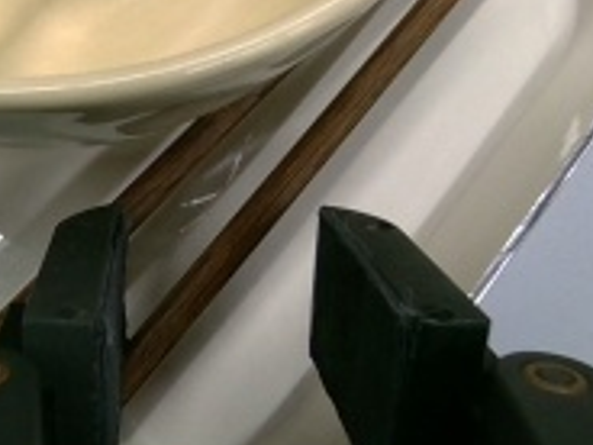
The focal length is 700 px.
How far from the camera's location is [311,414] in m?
0.127

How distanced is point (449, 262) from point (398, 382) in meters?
0.065

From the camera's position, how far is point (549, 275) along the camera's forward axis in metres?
0.147

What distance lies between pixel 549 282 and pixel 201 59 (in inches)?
4.03

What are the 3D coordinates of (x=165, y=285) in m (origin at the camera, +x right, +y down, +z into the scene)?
(-0.024, 0.012, 0.126)

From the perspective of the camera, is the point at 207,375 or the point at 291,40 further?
the point at 207,375

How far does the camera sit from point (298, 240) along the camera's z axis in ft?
0.438

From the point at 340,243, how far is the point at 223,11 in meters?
0.056

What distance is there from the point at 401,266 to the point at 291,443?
0.053 m

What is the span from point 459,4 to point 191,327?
0.084 metres

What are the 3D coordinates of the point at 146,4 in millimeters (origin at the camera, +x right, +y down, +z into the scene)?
(-27, -39, 126)

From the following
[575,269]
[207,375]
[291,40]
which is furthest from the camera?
[575,269]

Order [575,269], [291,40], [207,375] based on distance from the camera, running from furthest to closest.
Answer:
[575,269]
[207,375]
[291,40]

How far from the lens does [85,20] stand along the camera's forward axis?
0.123m

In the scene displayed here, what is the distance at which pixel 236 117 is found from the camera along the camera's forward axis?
0.132 m

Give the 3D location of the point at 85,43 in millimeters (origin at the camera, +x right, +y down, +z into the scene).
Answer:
(-38, -32, 122)

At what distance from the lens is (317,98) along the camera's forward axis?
0.139 metres

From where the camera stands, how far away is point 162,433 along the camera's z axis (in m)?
0.121

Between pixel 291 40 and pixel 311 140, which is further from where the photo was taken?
pixel 311 140

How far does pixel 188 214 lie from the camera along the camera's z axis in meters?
0.129

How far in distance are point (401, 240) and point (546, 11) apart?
0.281ft

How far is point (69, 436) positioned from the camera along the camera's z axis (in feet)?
0.229

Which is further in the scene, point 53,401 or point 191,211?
point 191,211
